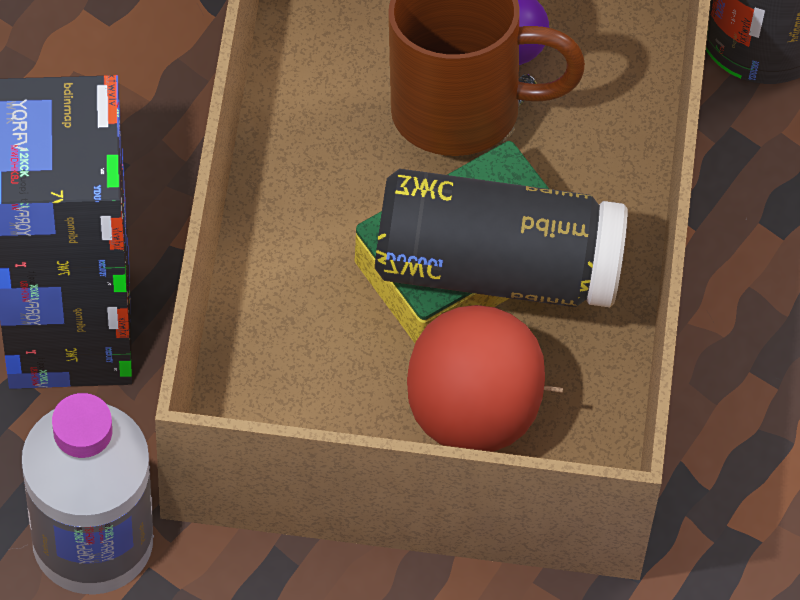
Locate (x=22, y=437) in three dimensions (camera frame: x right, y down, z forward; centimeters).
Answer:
(-20.6, 7.5, 202.1)

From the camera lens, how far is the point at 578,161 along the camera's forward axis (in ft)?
6.929

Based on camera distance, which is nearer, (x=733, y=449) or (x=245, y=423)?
(x=245, y=423)

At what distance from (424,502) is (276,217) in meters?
0.227

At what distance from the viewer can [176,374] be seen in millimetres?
1919

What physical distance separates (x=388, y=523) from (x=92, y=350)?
7.33 inches

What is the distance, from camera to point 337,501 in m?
1.954

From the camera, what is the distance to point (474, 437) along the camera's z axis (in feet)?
6.476

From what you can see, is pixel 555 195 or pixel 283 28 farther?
pixel 283 28

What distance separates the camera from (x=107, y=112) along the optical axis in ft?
6.173

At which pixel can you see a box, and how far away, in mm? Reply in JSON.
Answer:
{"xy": [63, 233], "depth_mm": 1885}

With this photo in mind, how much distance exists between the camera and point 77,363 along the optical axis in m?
2.012

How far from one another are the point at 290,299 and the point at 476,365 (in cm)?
14.8

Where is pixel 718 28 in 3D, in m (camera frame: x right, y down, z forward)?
(0.181, -0.155, 2.115)

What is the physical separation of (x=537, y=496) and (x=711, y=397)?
0.558 feet

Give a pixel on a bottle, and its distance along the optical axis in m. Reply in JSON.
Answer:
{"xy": [88, 495], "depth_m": 1.885}

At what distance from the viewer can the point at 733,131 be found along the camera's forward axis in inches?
83.80

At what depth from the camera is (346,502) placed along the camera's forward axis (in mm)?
1954
